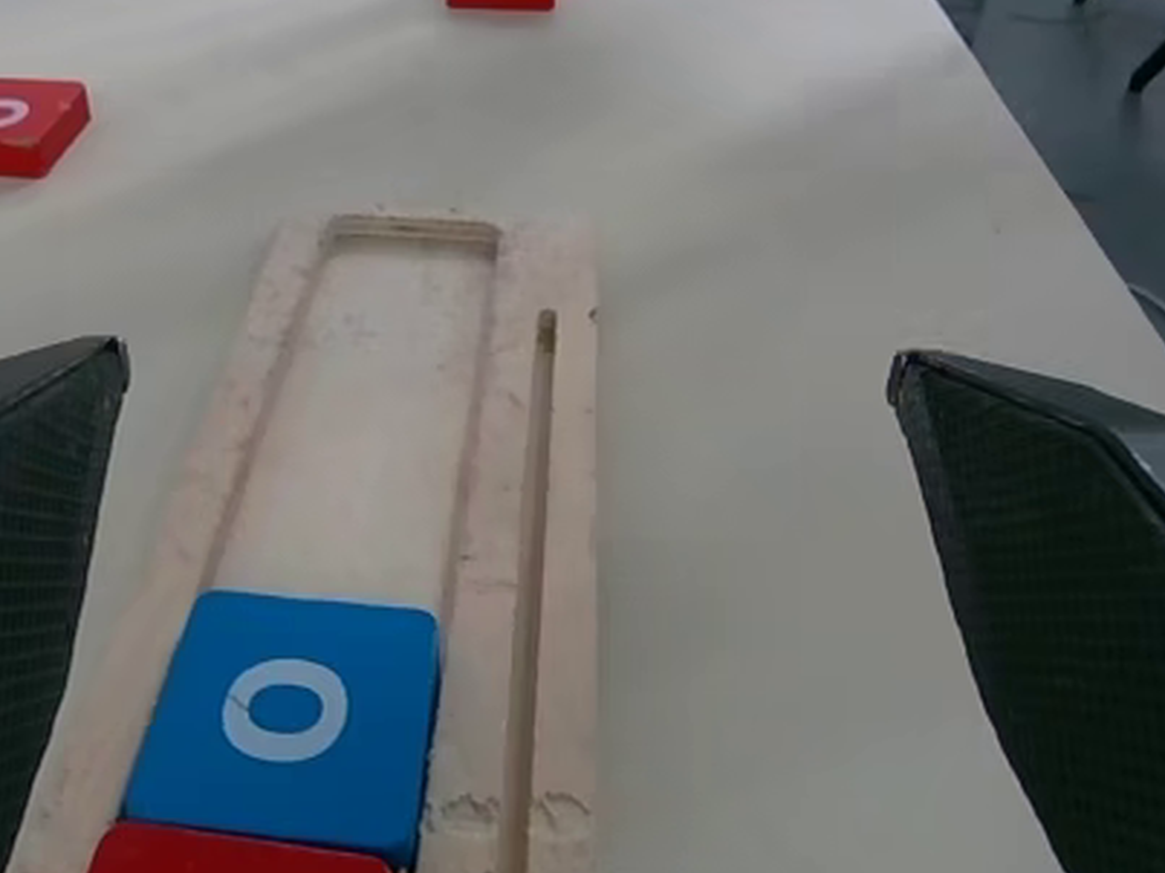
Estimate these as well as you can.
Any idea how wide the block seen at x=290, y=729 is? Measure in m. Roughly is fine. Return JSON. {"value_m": 0.03}
